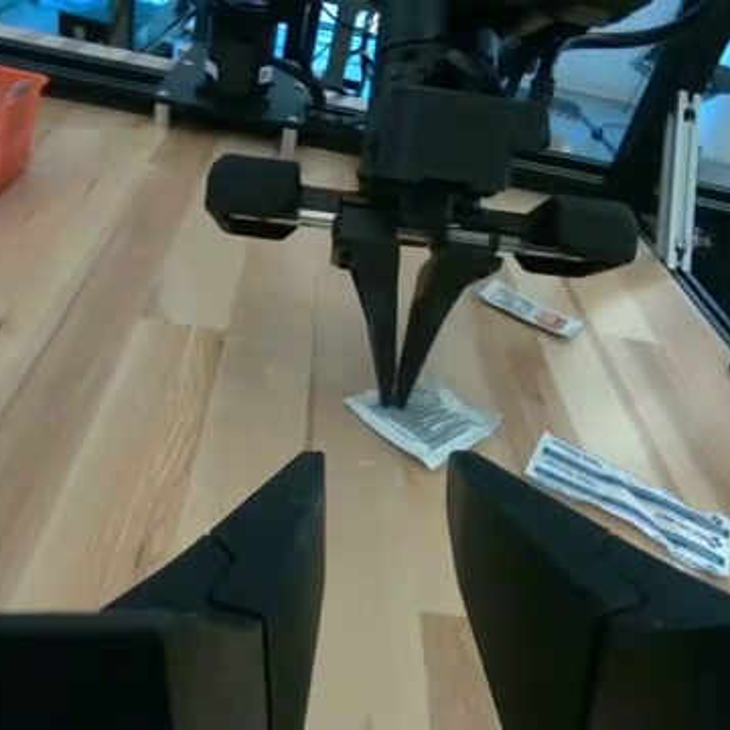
Query: Give me the fingertip distance to the white blue-printed bandage packet at (694, 534). (in centimeters) Number only.
Result: 24.2
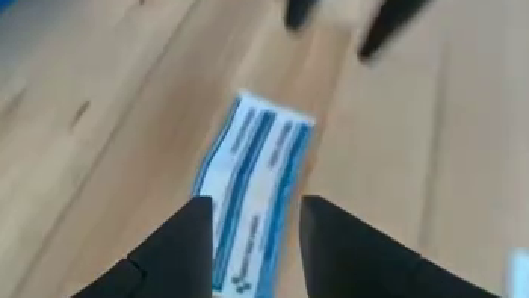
Query: Give me the fingertip distance to the white blue-printed bandage packet at (253, 161). (in centimeters) Number only.
Result: 8.8
